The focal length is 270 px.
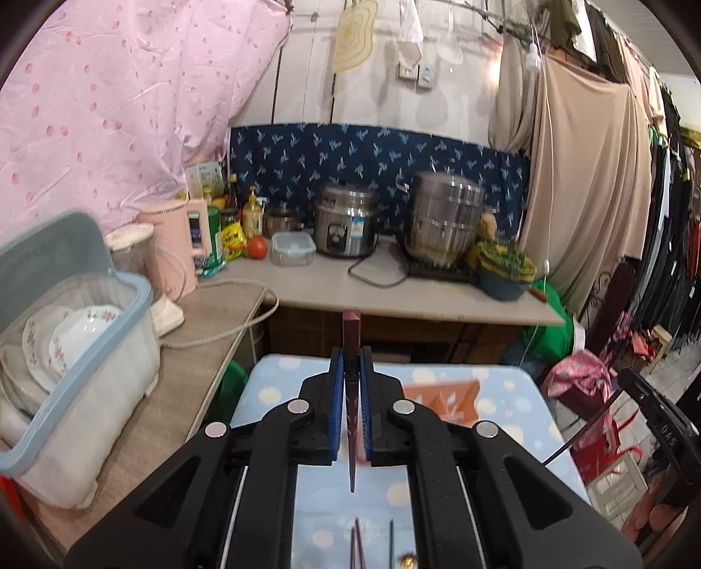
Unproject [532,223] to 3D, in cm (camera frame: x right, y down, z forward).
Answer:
(87.4, -29.1, 106.1)

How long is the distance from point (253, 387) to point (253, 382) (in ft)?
0.05

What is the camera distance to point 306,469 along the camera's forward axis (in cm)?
35.5

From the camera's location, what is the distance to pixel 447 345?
102.3 centimetres

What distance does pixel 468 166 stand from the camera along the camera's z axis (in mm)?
1092

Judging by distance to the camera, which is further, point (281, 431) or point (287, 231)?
point (287, 231)

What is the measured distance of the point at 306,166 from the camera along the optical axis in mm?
1122

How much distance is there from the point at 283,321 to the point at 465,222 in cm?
71.8

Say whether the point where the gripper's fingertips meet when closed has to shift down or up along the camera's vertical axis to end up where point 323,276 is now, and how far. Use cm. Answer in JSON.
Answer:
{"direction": "up", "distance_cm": 6.0}

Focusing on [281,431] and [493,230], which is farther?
[493,230]

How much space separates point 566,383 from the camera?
0.85 meters

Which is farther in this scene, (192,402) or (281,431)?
(192,402)

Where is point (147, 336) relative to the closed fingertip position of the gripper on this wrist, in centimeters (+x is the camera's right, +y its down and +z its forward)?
(-31.1, 4.6, 19.0)

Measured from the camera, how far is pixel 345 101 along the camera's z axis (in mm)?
1062

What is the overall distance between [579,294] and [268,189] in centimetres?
174.3

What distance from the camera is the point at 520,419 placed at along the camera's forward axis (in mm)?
447

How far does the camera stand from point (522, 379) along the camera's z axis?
56.1 cm

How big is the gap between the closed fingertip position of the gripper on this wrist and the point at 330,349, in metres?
0.87

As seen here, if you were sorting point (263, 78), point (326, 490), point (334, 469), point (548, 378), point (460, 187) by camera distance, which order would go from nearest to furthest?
point (326, 490), point (334, 469), point (460, 187), point (548, 378), point (263, 78)

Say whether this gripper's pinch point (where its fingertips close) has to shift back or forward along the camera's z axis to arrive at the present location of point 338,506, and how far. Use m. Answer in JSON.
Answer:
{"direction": "forward", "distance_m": 0.169}

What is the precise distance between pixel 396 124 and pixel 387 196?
1.219 ft

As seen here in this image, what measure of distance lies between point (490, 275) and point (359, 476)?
0.77 m

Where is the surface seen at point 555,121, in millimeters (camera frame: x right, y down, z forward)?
(943, -748, 798)

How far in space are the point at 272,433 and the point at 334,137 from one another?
3.935ft

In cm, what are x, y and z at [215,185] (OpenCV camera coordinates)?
(-60.5, -43.8, 103.8)

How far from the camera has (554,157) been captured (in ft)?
2.89

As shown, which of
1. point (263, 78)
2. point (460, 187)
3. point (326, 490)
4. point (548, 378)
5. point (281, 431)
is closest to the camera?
point (281, 431)
